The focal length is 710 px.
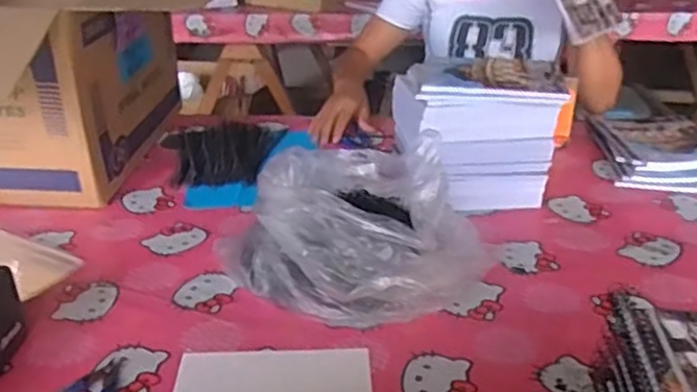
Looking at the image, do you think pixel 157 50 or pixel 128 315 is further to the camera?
pixel 157 50

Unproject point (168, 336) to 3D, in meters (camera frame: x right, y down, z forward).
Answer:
(-0.201, 0.157, 0.799)

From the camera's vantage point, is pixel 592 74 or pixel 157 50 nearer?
pixel 157 50

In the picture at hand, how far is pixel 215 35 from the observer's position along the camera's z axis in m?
2.444

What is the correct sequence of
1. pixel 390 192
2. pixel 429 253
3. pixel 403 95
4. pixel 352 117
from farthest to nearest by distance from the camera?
pixel 352 117 > pixel 403 95 > pixel 390 192 > pixel 429 253

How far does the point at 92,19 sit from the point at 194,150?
292 mm

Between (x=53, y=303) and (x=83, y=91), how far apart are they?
33.0cm

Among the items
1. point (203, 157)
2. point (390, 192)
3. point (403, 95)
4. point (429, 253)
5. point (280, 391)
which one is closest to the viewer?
point (280, 391)

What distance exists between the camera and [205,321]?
0.827 m

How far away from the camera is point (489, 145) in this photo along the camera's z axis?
99.7 centimetres

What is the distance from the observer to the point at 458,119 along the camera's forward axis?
0.971 m

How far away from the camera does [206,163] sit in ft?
3.860

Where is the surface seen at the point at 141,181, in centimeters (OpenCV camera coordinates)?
(-33.6, -2.3, 116.1)

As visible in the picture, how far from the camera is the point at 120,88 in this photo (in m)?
1.137

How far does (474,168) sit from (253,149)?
1.298 feet

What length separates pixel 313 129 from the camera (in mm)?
1325

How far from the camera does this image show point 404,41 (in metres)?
1.567

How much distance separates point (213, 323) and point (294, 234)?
14.4 cm

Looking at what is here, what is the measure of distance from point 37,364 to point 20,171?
1.385 ft

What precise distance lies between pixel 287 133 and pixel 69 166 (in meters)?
0.426

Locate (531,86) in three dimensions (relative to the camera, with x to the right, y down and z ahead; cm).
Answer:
(25.4, -15.3, 99.1)

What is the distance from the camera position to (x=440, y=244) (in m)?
0.791

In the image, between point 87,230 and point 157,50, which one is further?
point 157,50
